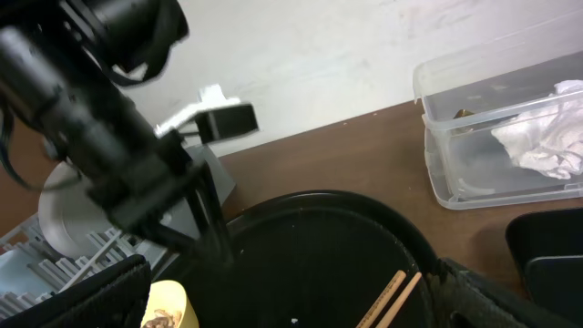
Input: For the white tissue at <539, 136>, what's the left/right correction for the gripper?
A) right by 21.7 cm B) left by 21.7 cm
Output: A
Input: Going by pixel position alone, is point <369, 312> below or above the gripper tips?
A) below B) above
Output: A
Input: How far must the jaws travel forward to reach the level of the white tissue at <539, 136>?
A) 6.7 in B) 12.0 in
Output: A
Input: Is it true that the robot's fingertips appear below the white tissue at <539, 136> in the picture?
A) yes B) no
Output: A
